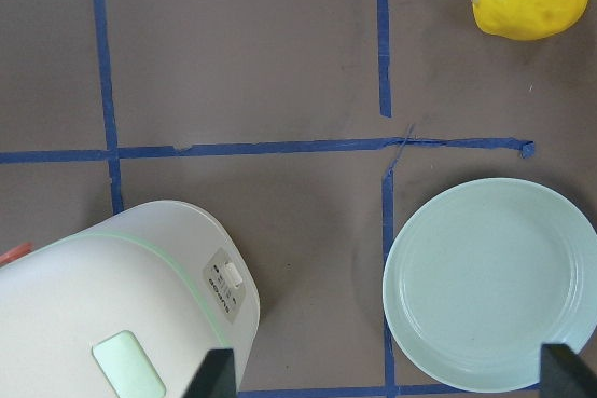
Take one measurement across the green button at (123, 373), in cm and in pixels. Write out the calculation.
True size ~ 2.6 cm
Opposite edges: (110, 382), (149, 359)
Size in the image = sqrt((149 - 110)**2 + (382 - 359)**2) = 45 px
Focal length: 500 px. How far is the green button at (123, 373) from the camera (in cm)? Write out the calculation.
Distance = focal length * true size / size in the image = 500 * 2.6 / 45 = 28.9 cm
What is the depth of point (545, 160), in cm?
46.0
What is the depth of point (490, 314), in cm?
47.4
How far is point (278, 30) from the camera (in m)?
0.439
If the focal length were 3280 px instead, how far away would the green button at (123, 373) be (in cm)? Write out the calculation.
Distance = focal length * true size / size in the image = 3280 * 2.6 / 45 = 189.5 cm
